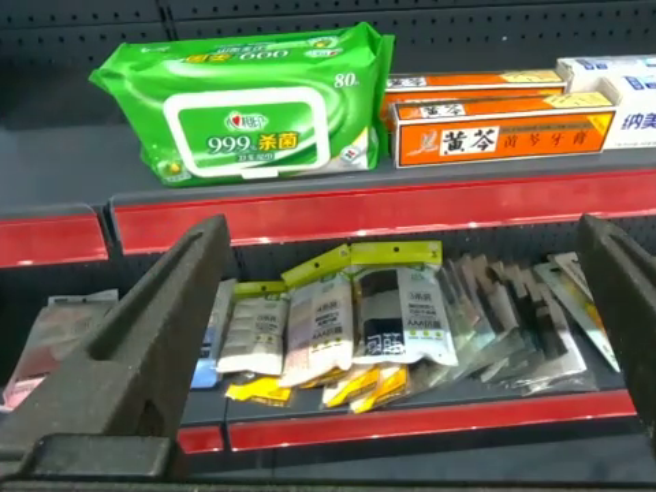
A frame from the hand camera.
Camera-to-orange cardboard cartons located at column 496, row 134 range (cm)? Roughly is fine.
39
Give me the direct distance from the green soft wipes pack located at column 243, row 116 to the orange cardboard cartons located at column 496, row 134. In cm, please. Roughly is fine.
22
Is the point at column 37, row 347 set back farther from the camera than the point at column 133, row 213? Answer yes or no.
yes
